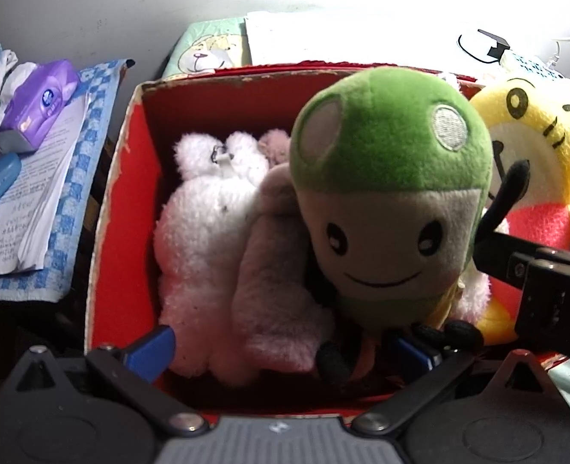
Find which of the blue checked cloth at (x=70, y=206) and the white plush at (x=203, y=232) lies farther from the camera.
The blue checked cloth
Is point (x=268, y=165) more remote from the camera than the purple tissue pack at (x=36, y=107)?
Nope
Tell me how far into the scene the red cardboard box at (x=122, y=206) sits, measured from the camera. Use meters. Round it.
0.15 meters
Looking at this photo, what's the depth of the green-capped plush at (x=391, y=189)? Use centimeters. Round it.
9 centimeters
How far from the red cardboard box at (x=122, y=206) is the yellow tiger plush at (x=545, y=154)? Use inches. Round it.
9 inches
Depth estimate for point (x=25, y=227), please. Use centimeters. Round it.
29 centimeters
